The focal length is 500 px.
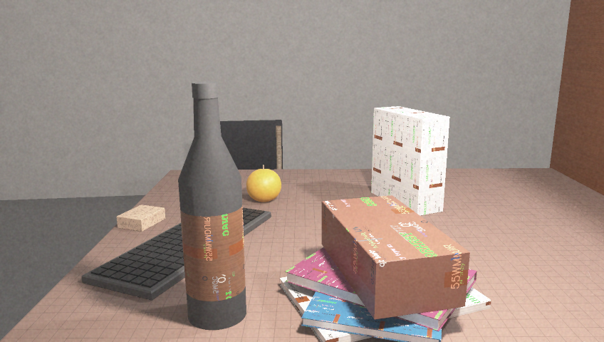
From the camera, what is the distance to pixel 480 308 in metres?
0.660

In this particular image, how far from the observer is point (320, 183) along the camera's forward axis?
1.239 m

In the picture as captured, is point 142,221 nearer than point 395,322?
No

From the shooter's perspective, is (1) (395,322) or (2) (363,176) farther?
(2) (363,176)

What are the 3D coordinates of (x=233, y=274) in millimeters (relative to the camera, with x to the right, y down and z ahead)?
(-84, 128, 614)

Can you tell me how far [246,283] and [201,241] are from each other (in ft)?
0.570

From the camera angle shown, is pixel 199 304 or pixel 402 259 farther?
pixel 199 304

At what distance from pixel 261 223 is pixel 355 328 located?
414 mm

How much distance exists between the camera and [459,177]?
4.206ft

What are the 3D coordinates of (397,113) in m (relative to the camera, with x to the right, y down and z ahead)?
(0.197, -0.119, 1.032)

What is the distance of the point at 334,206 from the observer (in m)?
0.733

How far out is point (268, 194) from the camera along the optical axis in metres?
1.071

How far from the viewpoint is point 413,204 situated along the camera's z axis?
3.331ft

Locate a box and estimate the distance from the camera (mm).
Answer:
[394,256], 566 mm

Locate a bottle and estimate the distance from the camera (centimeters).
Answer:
[211,221], 58.3 centimeters

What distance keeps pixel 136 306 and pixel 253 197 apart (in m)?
0.442

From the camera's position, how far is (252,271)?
774 millimetres

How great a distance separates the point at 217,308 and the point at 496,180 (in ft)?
2.908

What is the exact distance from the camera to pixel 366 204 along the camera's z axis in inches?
29.30
